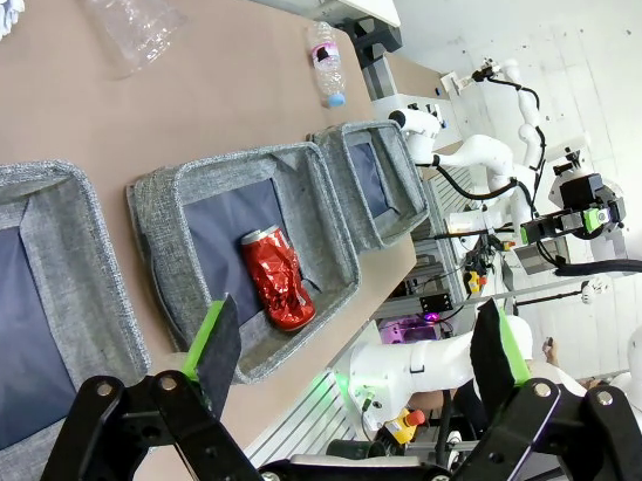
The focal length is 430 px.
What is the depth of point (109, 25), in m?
0.398
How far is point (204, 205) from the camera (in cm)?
47.7
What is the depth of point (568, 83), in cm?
302.0
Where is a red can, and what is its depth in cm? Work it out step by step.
Location: (273, 263)
Endpoints: (258, 230), (301, 327)
Span in the image = sqrt((301 - 258)**2 + (327 - 230)**2) = 106 px
Real span ~ 13.0 cm
Depth = focal length * real span / span in the image = 430 * 13.0 / 106 = 52.7 cm
